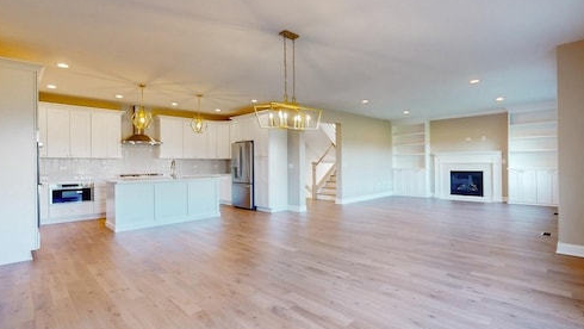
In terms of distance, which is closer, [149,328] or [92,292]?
[149,328]

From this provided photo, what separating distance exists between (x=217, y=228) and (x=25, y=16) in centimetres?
386

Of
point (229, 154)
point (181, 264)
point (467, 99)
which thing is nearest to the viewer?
point (181, 264)

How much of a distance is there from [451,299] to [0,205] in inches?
197

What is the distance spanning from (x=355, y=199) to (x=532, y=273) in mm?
5961

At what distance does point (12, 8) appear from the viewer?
2.91 m

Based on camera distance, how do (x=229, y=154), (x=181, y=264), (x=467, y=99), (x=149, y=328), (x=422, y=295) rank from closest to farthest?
(x=149, y=328)
(x=422, y=295)
(x=181, y=264)
(x=467, y=99)
(x=229, y=154)

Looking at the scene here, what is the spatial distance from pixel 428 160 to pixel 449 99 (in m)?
3.24

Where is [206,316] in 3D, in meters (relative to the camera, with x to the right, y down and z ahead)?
(-0.66, 1.18, 2.45)

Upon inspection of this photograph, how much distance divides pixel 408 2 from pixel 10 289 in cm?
459

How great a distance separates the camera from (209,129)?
28.2ft

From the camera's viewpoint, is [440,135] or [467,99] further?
[440,135]

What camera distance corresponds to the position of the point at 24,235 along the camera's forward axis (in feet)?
12.9

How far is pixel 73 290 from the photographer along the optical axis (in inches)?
117

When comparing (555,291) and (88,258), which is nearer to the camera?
(555,291)

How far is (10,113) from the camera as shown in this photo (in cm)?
381

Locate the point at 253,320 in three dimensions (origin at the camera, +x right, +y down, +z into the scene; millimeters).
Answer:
(-291, 1172, 2373)

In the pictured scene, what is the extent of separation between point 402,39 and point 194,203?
490 centimetres

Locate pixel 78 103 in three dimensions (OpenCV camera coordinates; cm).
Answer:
(-465, -134, 684)

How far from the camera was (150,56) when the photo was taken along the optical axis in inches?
164

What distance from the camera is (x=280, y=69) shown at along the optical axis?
15.5 ft

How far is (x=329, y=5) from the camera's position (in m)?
2.82

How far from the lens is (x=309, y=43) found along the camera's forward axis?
12.1 ft
